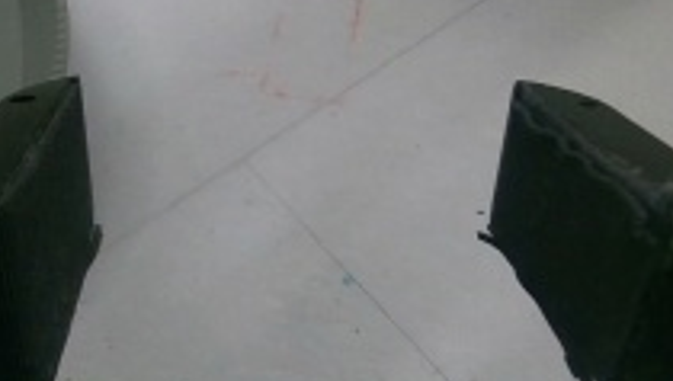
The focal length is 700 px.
Checking point (219, 84) against point (68, 232), the one with less depth is point (68, 232).
From the viewpoint of this photo, point (591, 81) is 20.6 cm away.
Looking through the camera, point (229, 174) is about 17.7 cm away.
Point (540, 264) and point (591, 81) are 11.9 cm apart.
